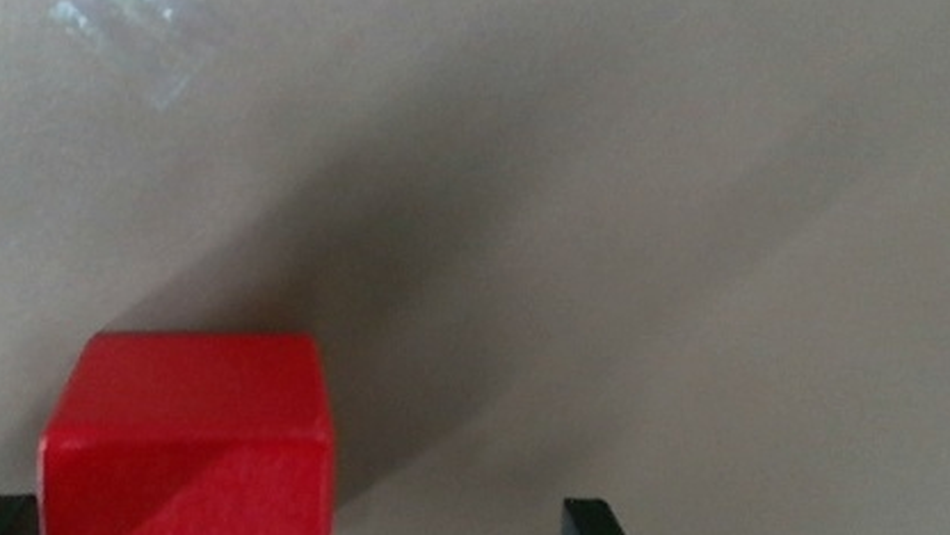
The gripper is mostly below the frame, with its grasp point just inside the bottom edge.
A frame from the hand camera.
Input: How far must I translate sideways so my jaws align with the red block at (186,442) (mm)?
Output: 18 left
